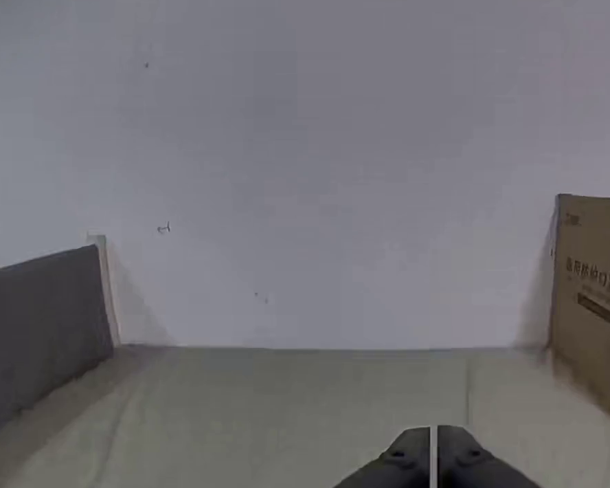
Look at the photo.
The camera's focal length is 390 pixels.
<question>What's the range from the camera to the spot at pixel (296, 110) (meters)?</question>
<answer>I'd estimate 1.147 m.</answer>
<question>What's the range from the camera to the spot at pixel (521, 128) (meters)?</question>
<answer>I'd estimate 1.013 m.</answer>
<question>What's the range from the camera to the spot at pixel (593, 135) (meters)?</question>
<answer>I'd estimate 0.955 m.</answer>
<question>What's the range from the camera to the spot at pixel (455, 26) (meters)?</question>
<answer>I'd estimate 1.013 m.</answer>
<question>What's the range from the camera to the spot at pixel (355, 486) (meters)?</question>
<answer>I'd estimate 0.073 m.</answer>
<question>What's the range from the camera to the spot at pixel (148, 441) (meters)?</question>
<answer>I'd estimate 0.736 m.</answer>
